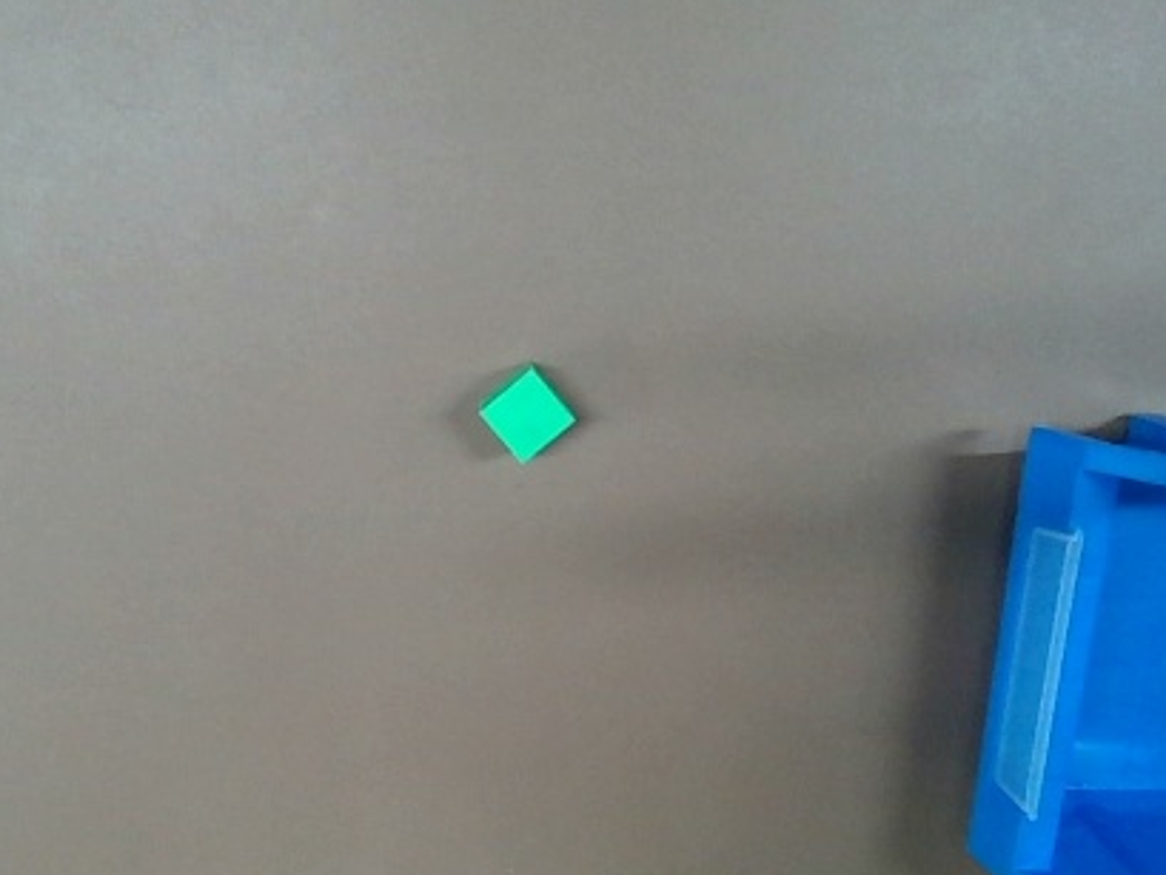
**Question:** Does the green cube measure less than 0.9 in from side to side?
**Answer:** No.

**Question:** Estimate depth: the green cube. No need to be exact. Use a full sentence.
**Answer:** From the lens, the green cube is about 22 in away.

